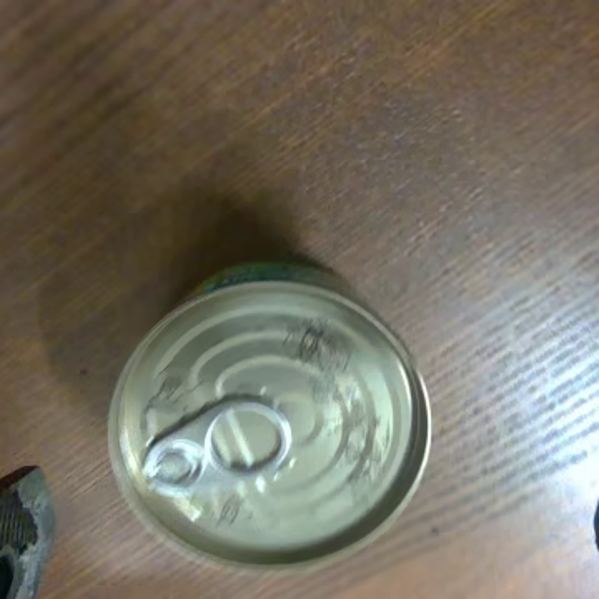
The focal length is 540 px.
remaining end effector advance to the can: 3.3 cm
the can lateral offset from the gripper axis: 1.4 cm to the left
